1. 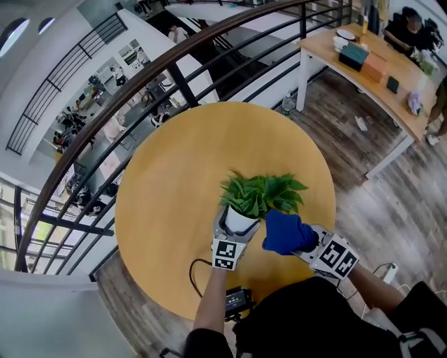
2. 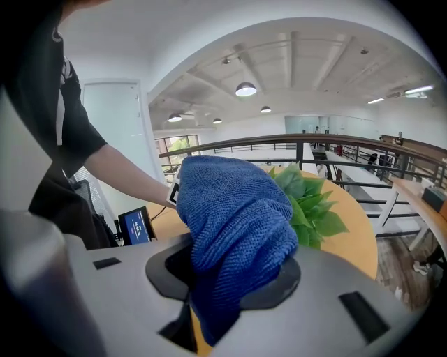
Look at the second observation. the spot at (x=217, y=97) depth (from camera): 4.37 m
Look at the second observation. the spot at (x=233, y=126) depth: 6.00 m
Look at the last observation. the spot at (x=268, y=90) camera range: 4.23 m
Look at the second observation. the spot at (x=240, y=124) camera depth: 5.82 m
